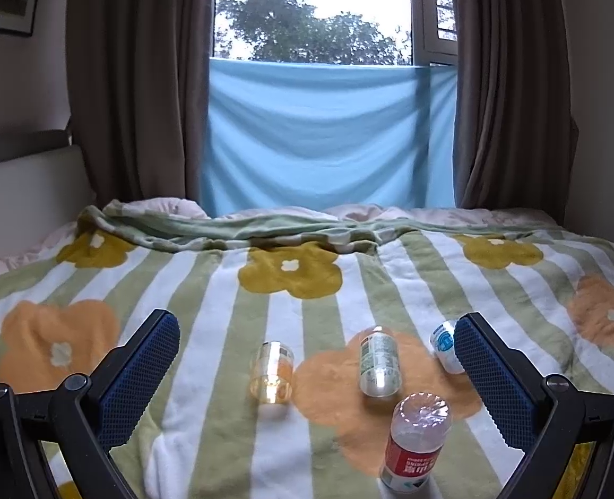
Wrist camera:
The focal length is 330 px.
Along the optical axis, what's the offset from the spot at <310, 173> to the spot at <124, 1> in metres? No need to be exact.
-0.52 m

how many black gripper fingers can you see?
there are two.

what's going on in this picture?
a two-fingered gripper is facing a few small containers lying on a striped, flowery blanket, with a curtained window behind.

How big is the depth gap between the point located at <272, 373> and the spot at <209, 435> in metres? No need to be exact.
0.07 m

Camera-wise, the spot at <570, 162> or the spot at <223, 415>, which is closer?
the spot at <223, 415>

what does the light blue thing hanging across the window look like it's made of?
it looks like it's made of fabric.

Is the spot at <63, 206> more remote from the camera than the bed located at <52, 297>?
yep

